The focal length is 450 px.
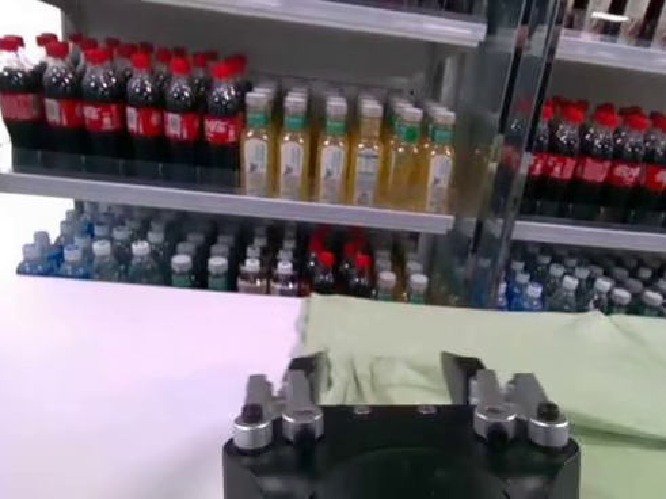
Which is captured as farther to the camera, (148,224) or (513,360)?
(148,224)

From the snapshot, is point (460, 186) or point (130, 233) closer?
point (460, 186)

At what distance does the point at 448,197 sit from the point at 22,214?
1.38 metres

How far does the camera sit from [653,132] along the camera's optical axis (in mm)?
898

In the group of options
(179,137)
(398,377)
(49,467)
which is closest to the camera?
(49,467)

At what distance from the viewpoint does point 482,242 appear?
0.82 m

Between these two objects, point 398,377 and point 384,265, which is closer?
point 398,377

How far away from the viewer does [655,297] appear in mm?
975

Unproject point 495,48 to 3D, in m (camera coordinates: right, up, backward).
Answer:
(0.290, 0.357, -0.781)

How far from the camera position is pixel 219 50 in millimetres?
1094

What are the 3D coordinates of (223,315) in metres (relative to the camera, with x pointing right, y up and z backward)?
(-0.084, -0.051, -0.348)

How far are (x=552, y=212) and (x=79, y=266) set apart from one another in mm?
992

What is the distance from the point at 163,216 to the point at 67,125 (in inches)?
11.64

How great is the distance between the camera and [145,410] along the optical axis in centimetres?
25.5

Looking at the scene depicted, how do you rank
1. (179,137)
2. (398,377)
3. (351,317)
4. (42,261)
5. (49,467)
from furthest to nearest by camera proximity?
(42,261) → (179,137) → (351,317) → (398,377) → (49,467)

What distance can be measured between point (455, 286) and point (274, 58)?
69.7 centimetres

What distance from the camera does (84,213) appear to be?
109.2 centimetres

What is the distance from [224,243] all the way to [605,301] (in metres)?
0.87

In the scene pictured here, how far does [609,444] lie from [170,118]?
32.55 inches

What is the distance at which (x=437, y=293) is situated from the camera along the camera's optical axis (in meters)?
0.98

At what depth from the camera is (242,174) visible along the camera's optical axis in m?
0.89

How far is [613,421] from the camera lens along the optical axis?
0.28 metres

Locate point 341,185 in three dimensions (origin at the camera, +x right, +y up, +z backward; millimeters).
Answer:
(17, 127, -891)
